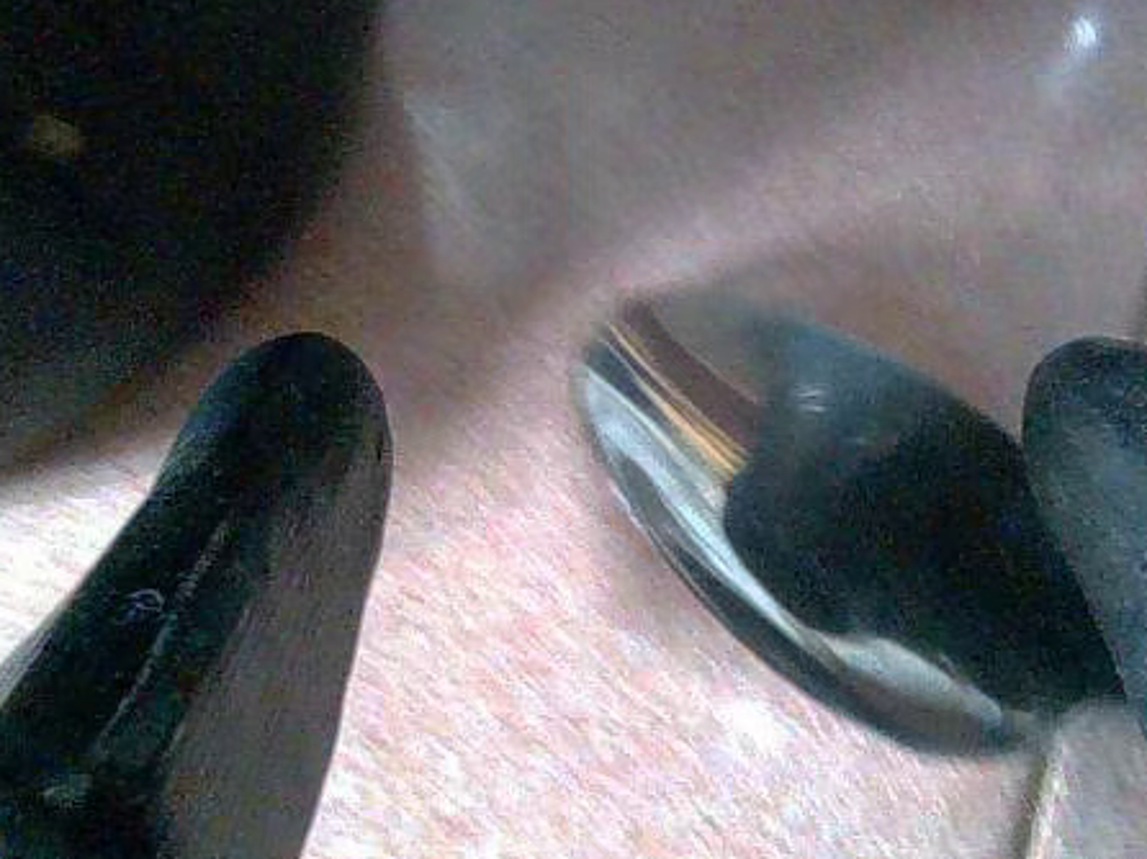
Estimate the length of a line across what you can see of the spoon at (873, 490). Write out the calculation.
True span ≈ 3.8 cm
Endpoints: (748, 647), (951, 394)
Span in the image = √((951 − 748)² + (647 − 394)²) = 324 px
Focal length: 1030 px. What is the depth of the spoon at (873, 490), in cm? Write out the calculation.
Depth = focal length × true span / span in the image = 1030 × 3.8 / 324 = 12.1 cm
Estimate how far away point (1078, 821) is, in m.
0.112
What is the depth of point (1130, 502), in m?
0.085
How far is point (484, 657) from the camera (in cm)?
11.6
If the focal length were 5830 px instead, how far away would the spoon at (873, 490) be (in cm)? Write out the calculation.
Depth = focal length × true span / span in the image = 5830 × 3.8 / 324 = 68.4 cm
